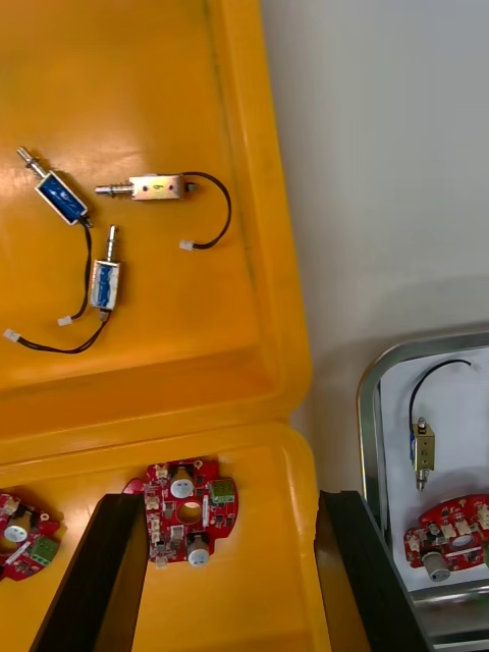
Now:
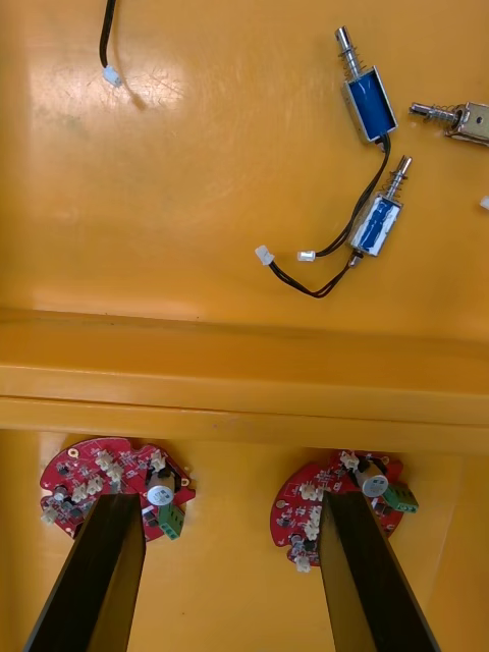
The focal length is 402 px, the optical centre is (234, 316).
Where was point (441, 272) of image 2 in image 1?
[184, 303]
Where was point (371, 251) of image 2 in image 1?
[108, 305]
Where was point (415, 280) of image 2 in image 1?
[165, 315]
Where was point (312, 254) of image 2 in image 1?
[68, 318]
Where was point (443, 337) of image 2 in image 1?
[208, 353]
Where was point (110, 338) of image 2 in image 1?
out of view
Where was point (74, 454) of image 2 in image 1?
out of view
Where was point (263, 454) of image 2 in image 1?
[102, 480]
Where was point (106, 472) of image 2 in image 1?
out of view
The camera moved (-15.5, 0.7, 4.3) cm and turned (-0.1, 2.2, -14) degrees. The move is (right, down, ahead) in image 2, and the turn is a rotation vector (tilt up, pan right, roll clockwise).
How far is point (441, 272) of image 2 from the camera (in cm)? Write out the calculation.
Same point in image 1: (184, 303)
Lens distortion: small
With the camera's turn undone = (184, 303) rotated by (0.1, -2.2, 14) degrees = (173, 289)
Parallax in x = 173 - 441 = -268 px
Pixels from centre = 173 - 234 = -61 px
Depth = (focal length · move right - pixels from centre · move ahead) / parallax = (402 · (-15.5) - (-61) · 4.3) / (-268) = (-6231 - (-262.3)) / (-268) = -5968.7 / (-268) = 22.3 cm
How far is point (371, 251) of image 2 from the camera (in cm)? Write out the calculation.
Same point in image 1: (108, 305)
Lens distortion: small
With the camera's turn undone = (108, 305) rotated by (0.1, -2.2, 14) degrees = (98, 272)
Parallax in x = 98 - 371 = -273 px
Pixels from centre = 98 - 234 = -136 px
Depth = (focal length · move right - pixels from centre · move ahead) / parallax = (402 · (-15.5) - (-136) · 4.3) / (-273) = (-6231 - (-584.8)) / (-273) = -5646.2 / (-273) = 20.7 cm
